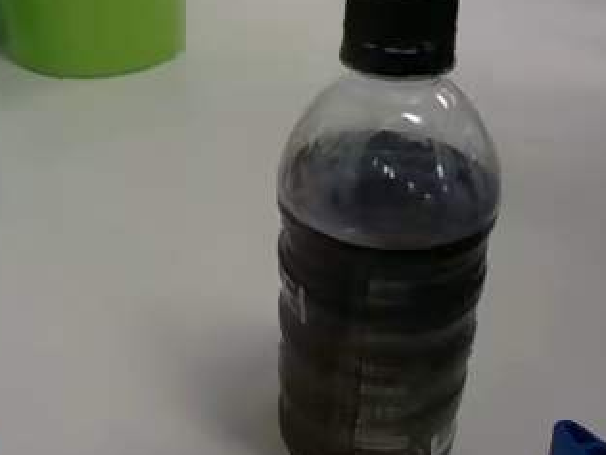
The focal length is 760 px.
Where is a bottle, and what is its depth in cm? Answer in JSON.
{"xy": [382, 256], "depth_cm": 21.3}
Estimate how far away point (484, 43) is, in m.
0.651
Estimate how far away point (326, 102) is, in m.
0.217
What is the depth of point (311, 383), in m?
0.253
